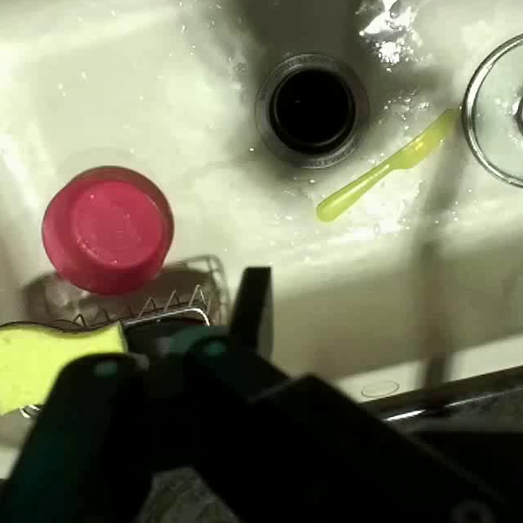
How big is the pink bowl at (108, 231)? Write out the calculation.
Actual size: about 13.0 cm
Edges: (83, 290), (131, 170)
Size in pixels = sqrt((131 - 83)^2 + (290 - 170)^2) = 129 px
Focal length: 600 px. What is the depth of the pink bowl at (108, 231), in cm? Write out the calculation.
Depth = focal length * actual size / size in pixels = 600 * 13.0 / 129 = 60.5 cm
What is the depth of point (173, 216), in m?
0.62
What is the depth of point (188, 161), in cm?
61.4
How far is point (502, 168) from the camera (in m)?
0.63
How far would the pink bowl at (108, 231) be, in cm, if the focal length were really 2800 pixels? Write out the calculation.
Depth = focal length * actual size / size in pixels = 2800 * 13.0 / 129 = 282.2 cm
